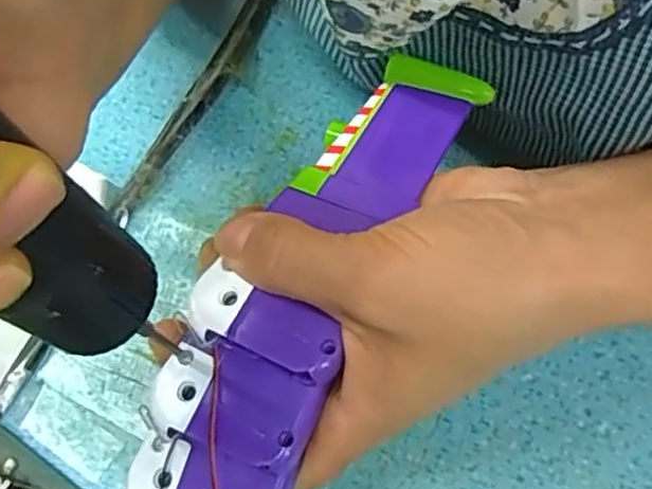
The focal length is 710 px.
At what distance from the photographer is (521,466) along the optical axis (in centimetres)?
25.1

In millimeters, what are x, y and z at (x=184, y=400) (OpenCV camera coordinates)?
(-44, 48, 216)

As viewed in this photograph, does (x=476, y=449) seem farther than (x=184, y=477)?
Yes

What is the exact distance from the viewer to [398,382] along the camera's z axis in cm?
19.2

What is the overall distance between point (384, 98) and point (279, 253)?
3.15 inches

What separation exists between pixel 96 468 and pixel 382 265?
159 mm

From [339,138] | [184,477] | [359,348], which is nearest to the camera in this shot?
[359,348]

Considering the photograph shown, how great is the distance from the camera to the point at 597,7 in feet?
0.64

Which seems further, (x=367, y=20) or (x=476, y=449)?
(x=476, y=449)

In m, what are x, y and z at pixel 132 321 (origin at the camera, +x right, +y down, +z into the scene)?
(-0.048, 0.019, 0.173)

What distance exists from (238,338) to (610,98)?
134mm

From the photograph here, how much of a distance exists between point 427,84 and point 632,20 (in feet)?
0.23

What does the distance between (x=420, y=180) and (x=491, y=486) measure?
112 mm

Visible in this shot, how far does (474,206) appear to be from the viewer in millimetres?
195

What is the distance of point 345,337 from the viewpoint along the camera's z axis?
0.644ft

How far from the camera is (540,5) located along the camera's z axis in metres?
0.21

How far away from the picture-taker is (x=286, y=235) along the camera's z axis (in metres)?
0.19

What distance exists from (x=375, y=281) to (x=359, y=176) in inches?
2.48

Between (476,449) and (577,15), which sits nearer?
(577,15)

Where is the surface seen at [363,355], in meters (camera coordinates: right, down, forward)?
(0.010, 0.031, 0.195)

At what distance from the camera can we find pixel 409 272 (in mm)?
179

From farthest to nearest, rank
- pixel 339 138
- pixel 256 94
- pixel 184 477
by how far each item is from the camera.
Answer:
1. pixel 256 94
2. pixel 339 138
3. pixel 184 477

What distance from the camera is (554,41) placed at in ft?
0.70
